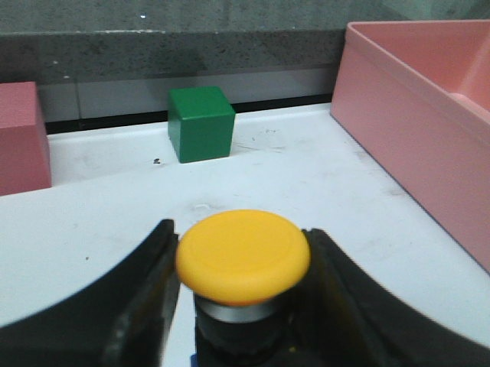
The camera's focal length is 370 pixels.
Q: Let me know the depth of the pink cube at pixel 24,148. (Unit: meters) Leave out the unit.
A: 0.27
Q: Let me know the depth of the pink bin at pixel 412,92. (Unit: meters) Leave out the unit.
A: 0.31
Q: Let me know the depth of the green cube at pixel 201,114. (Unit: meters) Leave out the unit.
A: 0.32
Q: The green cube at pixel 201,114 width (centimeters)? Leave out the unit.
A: 6
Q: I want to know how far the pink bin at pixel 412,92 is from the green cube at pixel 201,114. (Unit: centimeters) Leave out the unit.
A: 18
